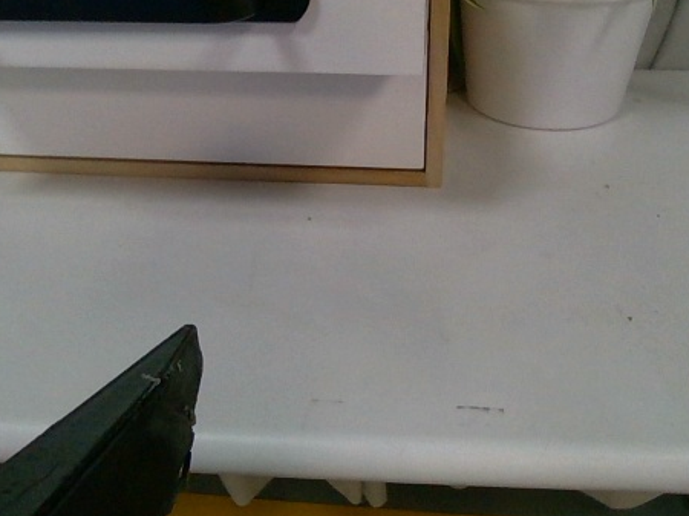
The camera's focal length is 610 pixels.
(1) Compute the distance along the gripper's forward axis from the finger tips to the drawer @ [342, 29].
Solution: 0.220 metres
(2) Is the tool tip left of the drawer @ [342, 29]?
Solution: No
